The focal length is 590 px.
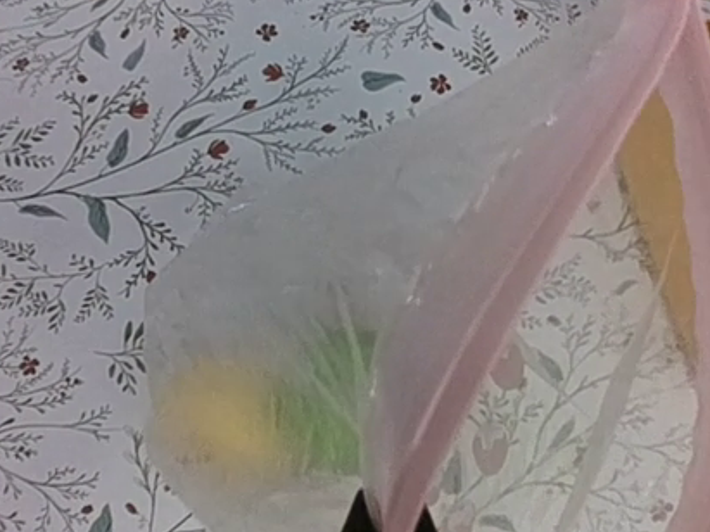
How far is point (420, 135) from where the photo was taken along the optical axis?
408mm

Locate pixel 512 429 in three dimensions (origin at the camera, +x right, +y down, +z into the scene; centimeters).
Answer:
(9.9, 10.6, 35.9)

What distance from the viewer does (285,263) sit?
0.373m

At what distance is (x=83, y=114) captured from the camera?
0.408 m

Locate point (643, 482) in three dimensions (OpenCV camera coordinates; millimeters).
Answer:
(192, 151, 350)

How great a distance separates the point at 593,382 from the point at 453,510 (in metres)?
0.126

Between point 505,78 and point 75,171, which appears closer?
point 75,171

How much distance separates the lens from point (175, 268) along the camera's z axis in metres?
0.378

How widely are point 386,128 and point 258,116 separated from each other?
9.3cm

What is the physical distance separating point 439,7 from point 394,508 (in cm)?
44.5

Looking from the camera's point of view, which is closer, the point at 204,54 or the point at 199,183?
the point at 199,183

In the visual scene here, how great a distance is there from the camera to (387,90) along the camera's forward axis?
423 mm

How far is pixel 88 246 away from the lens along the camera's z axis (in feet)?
1.253

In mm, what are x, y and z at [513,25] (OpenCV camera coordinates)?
(131, -199, 447)

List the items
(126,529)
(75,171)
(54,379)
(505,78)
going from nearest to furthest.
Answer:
(126,529), (54,379), (75,171), (505,78)

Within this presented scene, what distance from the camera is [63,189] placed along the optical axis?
0.392 m

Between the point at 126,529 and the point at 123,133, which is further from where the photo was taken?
the point at 123,133

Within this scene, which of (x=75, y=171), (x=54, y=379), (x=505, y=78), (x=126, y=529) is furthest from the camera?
(x=505, y=78)

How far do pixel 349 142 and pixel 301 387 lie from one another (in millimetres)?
177

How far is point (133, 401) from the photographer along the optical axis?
1.167 feet

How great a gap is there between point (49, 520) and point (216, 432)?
0.453ft

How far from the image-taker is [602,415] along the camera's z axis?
0.364 m

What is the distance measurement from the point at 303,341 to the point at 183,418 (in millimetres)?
90
